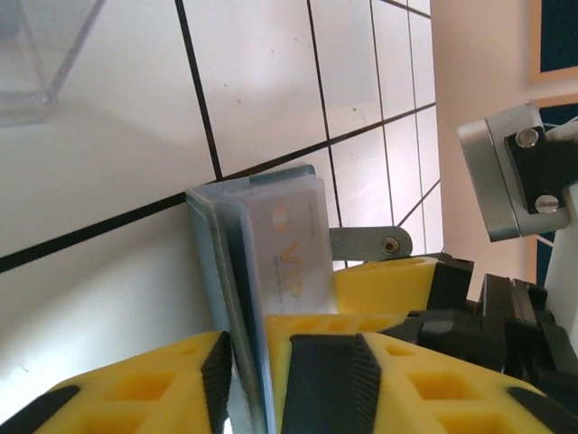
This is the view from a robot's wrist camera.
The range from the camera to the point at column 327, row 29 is 22.4 centimeters.
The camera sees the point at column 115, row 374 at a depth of 6.8 centimeters.
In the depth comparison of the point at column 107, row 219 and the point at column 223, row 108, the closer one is the point at column 107, row 219.
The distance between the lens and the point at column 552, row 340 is 10.2 centimeters.
